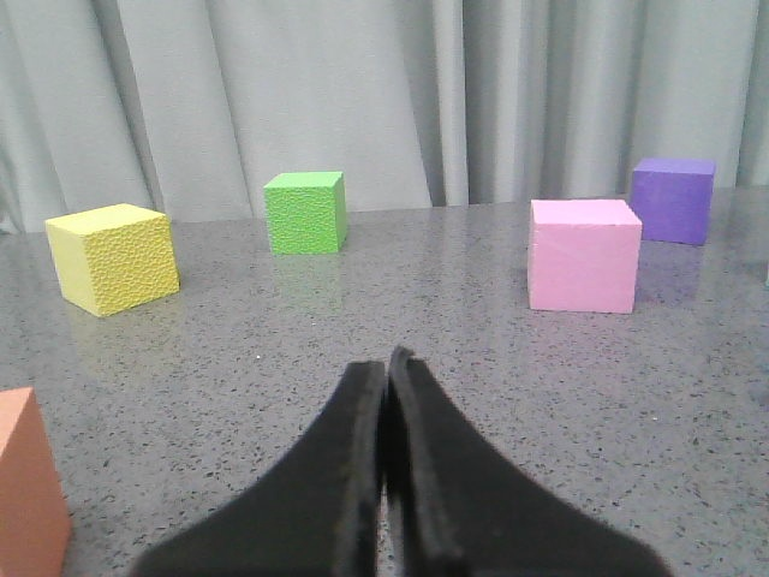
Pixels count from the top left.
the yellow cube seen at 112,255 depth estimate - 40 cm.
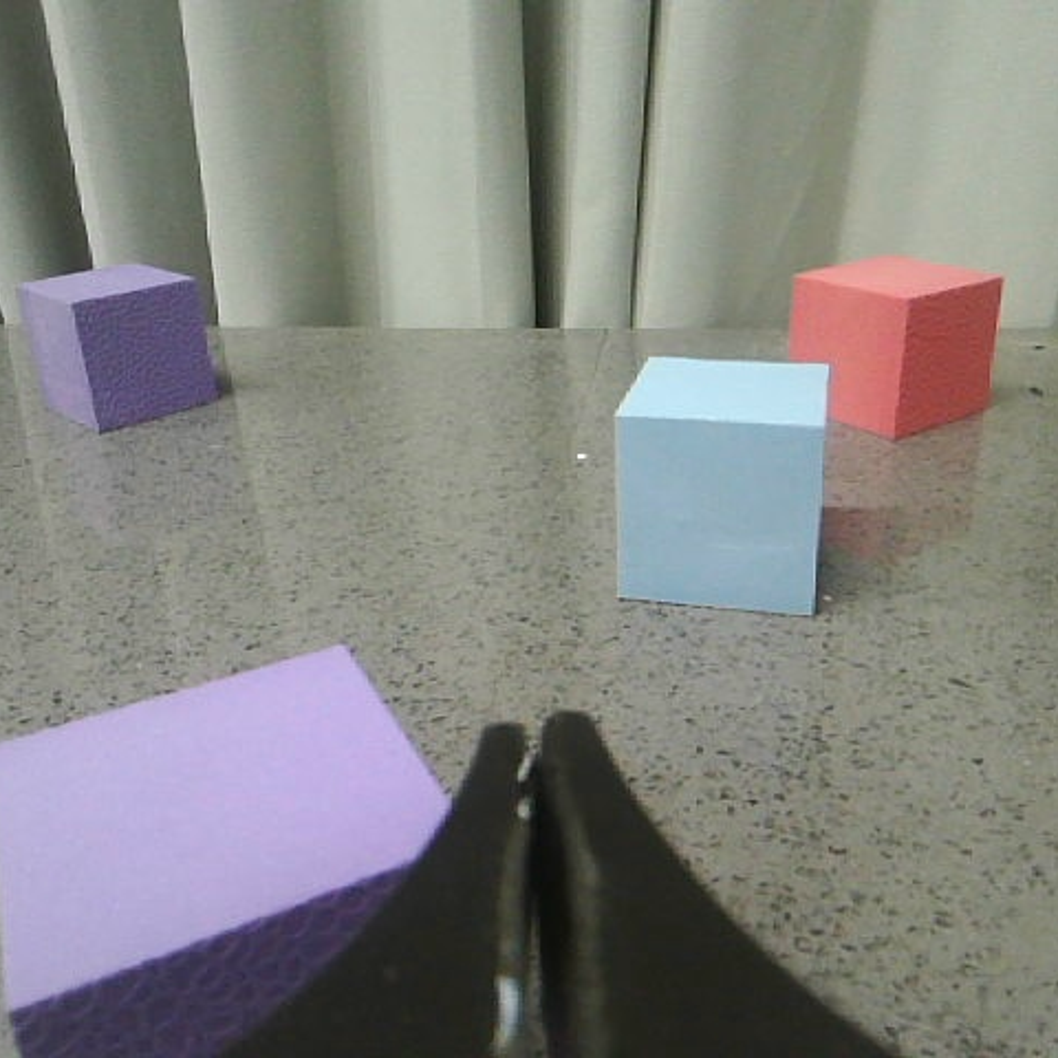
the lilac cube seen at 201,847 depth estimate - 15 cm.
